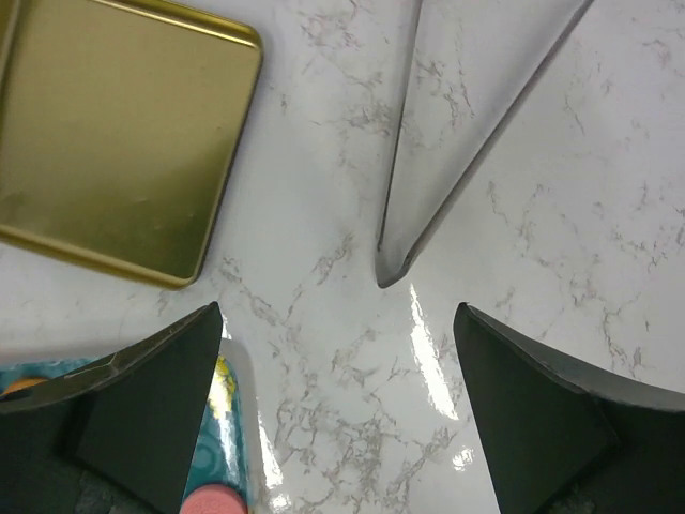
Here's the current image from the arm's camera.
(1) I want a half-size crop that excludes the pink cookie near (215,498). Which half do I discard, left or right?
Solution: left
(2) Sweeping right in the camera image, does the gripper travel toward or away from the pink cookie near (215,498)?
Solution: away from
